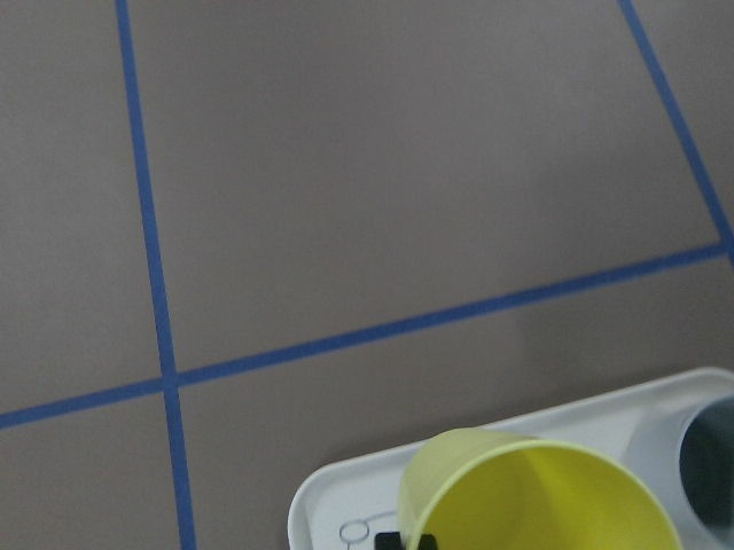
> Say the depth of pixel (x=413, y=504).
20.0 centimetres.
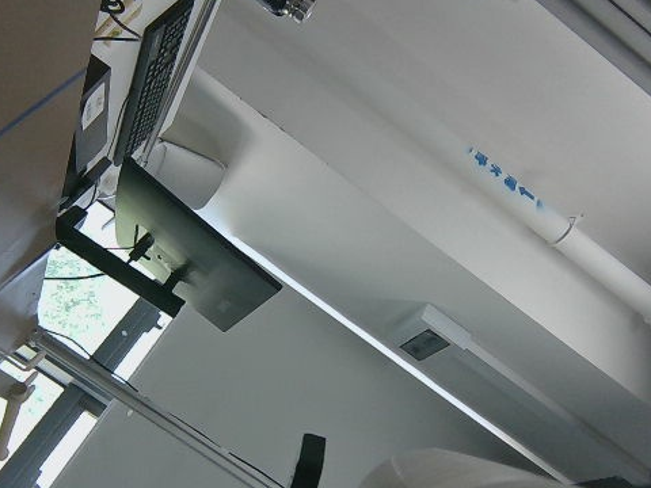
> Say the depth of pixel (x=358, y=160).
245.9 centimetres.
